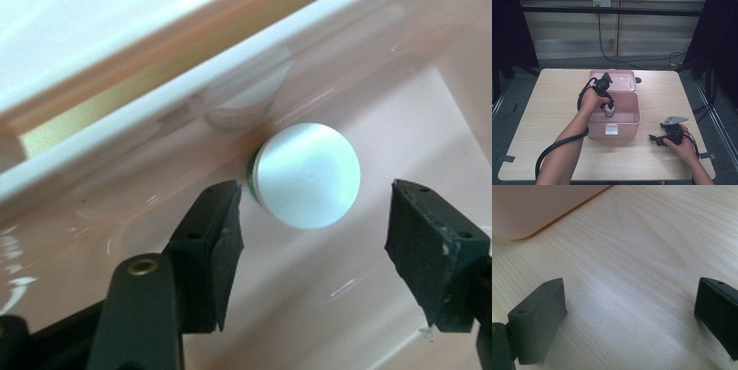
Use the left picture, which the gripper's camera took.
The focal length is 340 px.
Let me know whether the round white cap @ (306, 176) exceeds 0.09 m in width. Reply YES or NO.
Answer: NO
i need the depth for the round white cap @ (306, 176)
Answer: about 12.4 cm
